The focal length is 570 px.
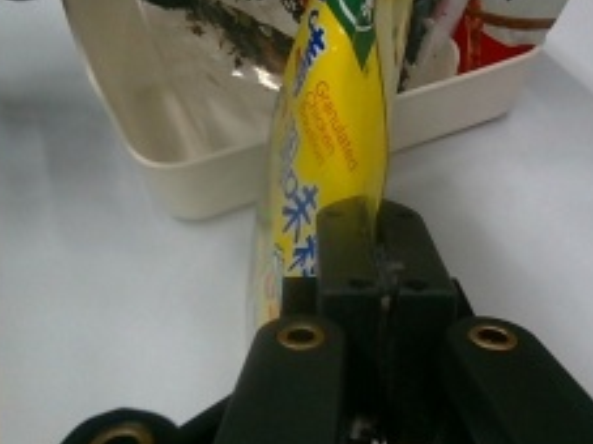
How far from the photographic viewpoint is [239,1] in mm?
279

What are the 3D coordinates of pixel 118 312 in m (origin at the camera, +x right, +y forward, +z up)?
(-0.082, 0.263, -0.042)

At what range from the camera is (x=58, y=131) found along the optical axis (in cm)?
34.3

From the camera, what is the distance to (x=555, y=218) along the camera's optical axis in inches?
11.12

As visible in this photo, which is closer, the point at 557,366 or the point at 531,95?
the point at 557,366

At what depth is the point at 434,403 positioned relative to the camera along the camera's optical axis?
0.08 metres

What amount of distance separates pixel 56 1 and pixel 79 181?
0.653 feet

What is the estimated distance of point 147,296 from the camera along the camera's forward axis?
26.7cm

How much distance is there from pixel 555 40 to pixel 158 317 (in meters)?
0.31

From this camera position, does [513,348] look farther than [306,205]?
No

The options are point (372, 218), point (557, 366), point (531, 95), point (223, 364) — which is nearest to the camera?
point (557, 366)

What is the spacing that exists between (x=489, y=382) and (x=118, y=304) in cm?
22.8

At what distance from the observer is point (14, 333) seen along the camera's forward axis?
25.9 cm

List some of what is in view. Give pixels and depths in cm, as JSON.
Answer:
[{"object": "cream tray", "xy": [184, 176], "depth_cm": 25.5}]

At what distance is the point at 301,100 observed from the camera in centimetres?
11.6

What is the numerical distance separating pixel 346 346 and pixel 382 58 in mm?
59

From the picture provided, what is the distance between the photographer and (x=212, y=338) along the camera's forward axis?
0.25 meters

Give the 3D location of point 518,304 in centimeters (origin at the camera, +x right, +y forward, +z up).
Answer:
(10.1, 25.4, -3.7)
